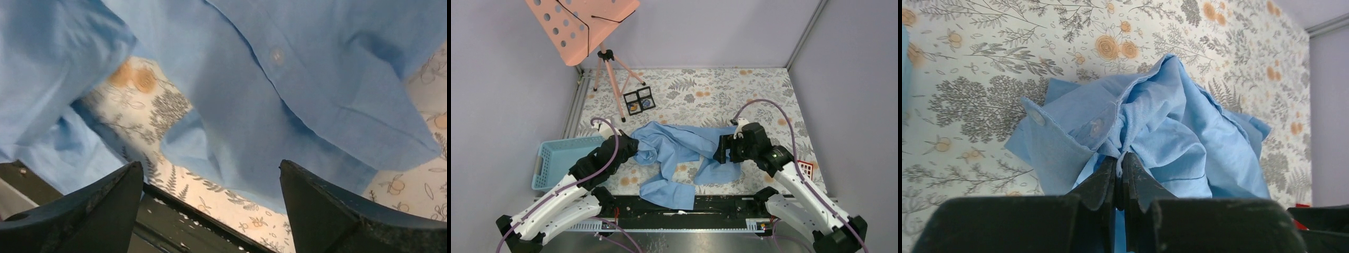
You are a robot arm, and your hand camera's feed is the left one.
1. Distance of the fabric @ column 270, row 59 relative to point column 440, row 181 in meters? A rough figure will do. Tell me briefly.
I get 0.17 m.
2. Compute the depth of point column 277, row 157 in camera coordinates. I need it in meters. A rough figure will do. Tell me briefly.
It's roughly 0.19 m from the lens.
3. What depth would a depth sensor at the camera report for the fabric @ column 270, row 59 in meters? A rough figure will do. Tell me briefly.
0.18 m from the camera.
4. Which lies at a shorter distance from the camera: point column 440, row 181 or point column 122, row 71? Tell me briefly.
Point column 440, row 181 is in front.
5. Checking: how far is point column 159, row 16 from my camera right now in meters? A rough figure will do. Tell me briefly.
0.17 m from the camera.
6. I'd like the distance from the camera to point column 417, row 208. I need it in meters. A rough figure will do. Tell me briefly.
Estimated at 0.23 m.
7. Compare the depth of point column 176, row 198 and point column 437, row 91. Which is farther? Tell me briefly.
Point column 176, row 198 is more distant.
